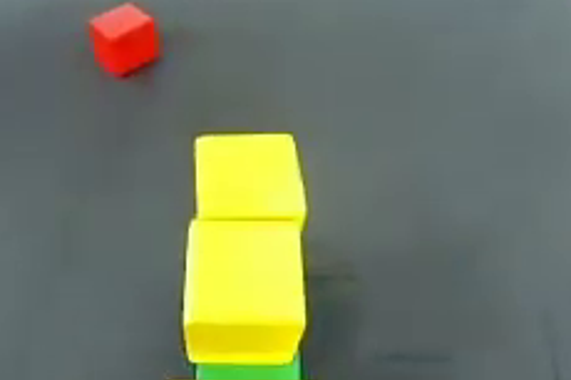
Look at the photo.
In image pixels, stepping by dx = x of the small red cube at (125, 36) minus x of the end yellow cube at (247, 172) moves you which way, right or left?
left
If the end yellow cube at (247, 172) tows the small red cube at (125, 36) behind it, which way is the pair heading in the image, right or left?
right
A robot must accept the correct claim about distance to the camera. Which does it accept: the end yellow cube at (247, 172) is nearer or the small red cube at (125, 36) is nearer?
the end yellow cube is nearer
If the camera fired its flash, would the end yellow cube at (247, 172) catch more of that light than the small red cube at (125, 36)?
yes
